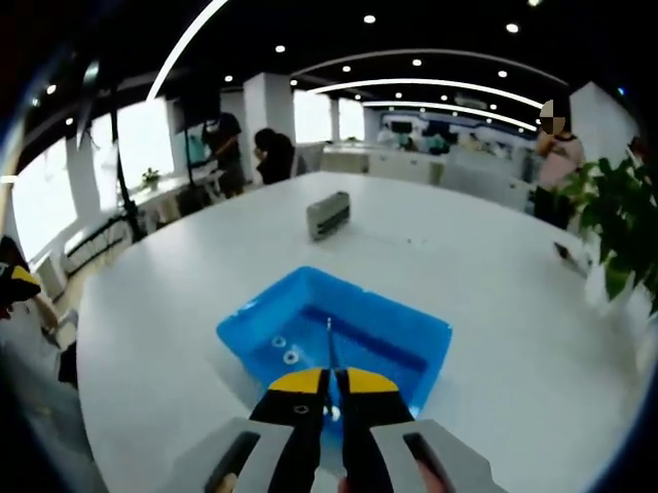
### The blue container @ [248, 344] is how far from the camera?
19.2 centimetres.

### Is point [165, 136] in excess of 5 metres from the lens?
Nope.

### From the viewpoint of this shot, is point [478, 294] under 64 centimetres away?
Yep.

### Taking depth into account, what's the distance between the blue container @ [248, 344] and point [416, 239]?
35.3 centimetres.

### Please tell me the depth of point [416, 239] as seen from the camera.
40.8 centimetres.

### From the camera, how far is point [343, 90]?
458.2 centimetres.

